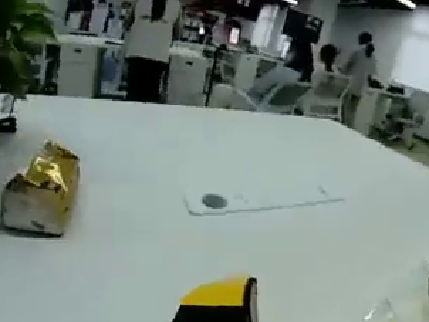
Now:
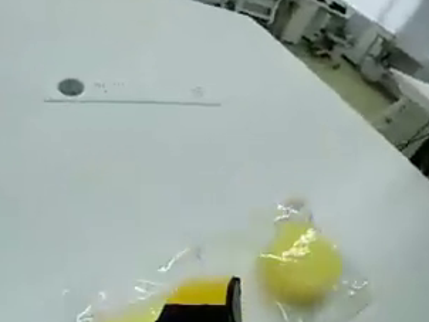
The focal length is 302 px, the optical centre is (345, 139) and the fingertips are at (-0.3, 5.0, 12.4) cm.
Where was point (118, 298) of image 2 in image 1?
out of view
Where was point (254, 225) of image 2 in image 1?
[414, 281]
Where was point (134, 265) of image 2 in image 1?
out of view
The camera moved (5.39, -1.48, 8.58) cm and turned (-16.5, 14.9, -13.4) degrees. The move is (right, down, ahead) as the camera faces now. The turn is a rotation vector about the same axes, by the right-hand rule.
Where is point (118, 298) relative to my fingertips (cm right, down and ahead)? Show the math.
Match in image 1: out of view, so can't triangulate
Estimated depth: about 15.5 cm
Right of the camera: about -17.2 cm
Down from the camera: about 12.1 cm
From the fingertips = (right, down, depth) - fingertips = (-17.2, 12.1, 15.5) - (-0.3, 5.0, 12.4) = (-16.9, 7.1, 3.1) cm
Between the fingers? no
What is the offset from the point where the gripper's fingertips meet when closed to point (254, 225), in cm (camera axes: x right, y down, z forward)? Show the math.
Match in image 1: (414, 281)
Lens distortion: too large to triangulate
Estimated depth: about 31.2 cm
Right of the camera: about -10.0 cm
Down from the camera: about 9.5 cm
From the fingertips = (right, down, depth) - fingertips = (-10.0, 9.5, 31.2) - (-0.3, 5.0, 12.4) = (-9.7, 4.5, 18.8) cm
Between the fingers? no
